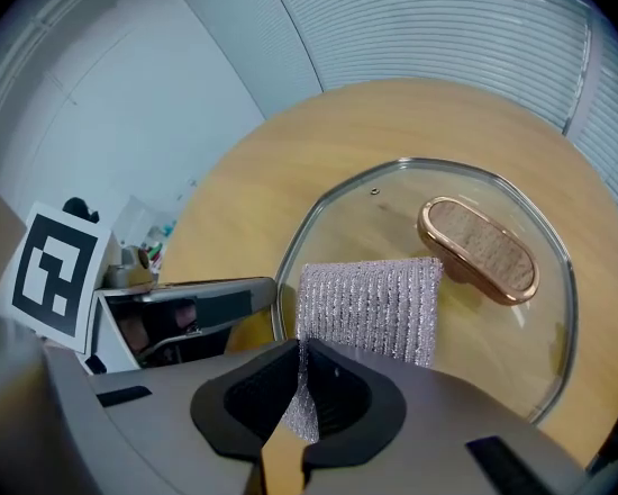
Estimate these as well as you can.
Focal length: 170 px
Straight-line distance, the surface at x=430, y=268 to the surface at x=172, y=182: 2.35 metres.
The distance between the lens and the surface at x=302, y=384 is 0.10 metres.
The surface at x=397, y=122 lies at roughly 0.26 metres from the camera.
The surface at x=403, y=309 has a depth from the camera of 0.10 metres.
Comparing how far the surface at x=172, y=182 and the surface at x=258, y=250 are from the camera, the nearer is the surface at x=258, y=250.
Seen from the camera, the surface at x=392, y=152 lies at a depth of 0.22 metres.
